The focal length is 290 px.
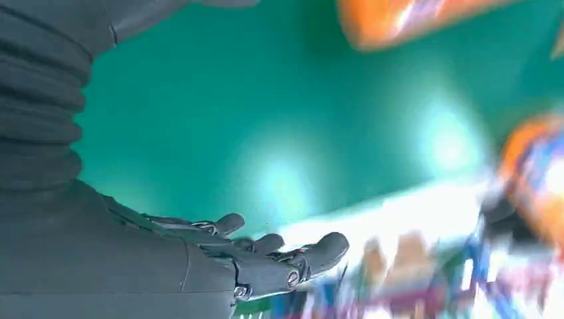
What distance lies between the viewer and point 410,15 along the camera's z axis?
213mm

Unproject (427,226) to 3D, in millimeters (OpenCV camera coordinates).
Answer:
(441, 196, 866)

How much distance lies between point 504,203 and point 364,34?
783mm

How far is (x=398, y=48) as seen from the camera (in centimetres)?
32.6

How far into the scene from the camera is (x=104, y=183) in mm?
461

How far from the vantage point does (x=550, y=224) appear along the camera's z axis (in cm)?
48.9

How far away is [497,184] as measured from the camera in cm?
67.3

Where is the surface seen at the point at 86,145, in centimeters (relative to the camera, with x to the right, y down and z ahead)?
(-26.6, -2.1, 38.8)

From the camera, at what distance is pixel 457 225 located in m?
0.895

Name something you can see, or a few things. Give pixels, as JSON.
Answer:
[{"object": "bottle", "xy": [399, 16]}]

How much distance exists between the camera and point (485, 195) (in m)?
0.724

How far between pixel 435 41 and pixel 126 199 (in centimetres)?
52.2

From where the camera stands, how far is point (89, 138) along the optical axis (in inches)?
14.91
